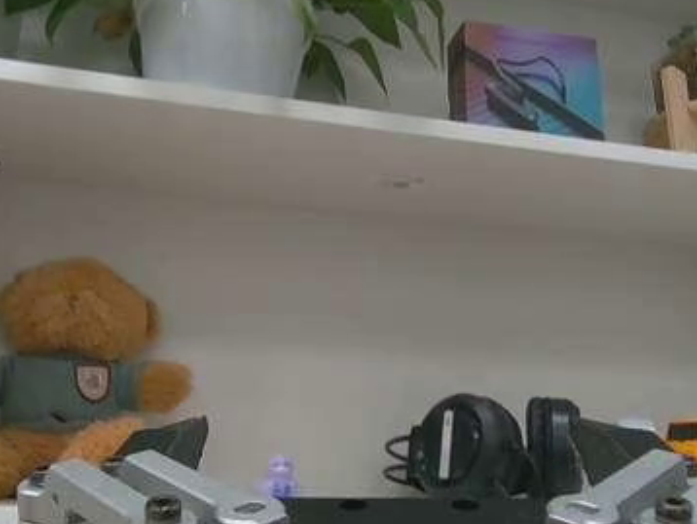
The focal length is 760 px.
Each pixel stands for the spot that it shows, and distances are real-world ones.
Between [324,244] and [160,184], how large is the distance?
0.650 feet

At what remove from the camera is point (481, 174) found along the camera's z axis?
30.73 inches

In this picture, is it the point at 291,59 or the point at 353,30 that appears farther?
the point at 353,30

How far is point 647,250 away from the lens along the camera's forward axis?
1.003m

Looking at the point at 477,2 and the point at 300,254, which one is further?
the point at 477,2

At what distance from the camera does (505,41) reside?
82.5 cm

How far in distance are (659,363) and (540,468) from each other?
1.234 feet

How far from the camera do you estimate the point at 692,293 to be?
100.8 cm

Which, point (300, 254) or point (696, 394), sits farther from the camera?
point (696, 394)

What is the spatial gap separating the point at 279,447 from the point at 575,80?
0.513 metres

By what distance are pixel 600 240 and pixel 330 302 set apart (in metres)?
0.372

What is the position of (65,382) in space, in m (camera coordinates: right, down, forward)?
(-0.258, 0.110, 0.698)

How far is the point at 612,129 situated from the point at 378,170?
42.9 centimetres

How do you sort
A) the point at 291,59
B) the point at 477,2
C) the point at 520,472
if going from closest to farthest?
1. the point at 520,472
2. the point at 291,59
3. the point at 477,2

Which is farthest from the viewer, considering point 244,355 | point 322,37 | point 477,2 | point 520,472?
point 477,2

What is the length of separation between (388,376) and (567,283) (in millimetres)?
268

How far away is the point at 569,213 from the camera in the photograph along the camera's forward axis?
2.918 ft

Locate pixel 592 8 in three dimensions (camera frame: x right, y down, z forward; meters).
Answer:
(0.349, -0.361, 1.077)

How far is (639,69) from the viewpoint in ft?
3.544

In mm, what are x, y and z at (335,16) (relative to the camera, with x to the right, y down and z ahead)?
(-15, -300, 930)

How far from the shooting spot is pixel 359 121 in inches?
26.80

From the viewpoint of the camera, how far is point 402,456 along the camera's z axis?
0.824 m

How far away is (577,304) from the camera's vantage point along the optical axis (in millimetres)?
958
